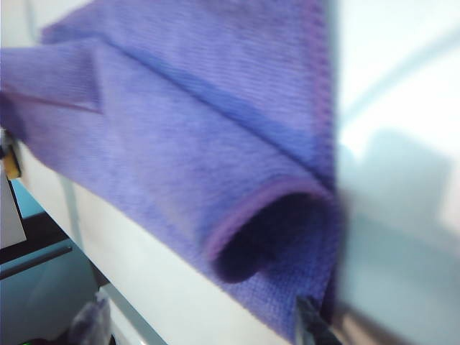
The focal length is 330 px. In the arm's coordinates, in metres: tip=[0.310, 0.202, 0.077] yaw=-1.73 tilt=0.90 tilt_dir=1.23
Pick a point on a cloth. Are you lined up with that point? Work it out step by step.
Cloth: pixel (180, 130)
Going straight down, the gripper lands at: (291, 250)
Error right in the image ≈ -0.057 m
Error up in the image ≈ 0.032 m
Image right, in the arm's axes = (cos(yaw), sin(yaw)) = (cos(-1.73), sin(-1.73)) = (-0.159, -0.987)
Image up, in the arm's axes = (-sin(yaw), cos(yaw)) = (0.987, -0.159)
Move = error right × image right + error up × image up = -0.057 × (-0.159, -0.987) + 0.032 × (0.987, -0.159) = (0.041, 0.051) m
New position = tip + move = (0.310, 0.202) + (0.041, 0.051) = (0.351, 0.253) m
Distance to move = √(0.041² + 0.051²) = 0.065 m
Lined up (within 0.02 m)? 0.065 ≥ 0.02, so no
